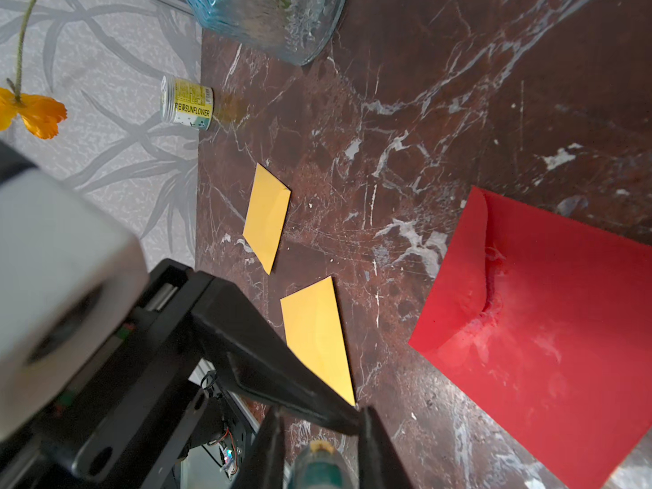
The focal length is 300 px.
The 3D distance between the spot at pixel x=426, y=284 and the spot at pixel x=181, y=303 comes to 6.3 in.
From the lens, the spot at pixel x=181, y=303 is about 4.7 in away.
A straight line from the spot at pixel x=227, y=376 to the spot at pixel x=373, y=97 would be 8.9 in long.
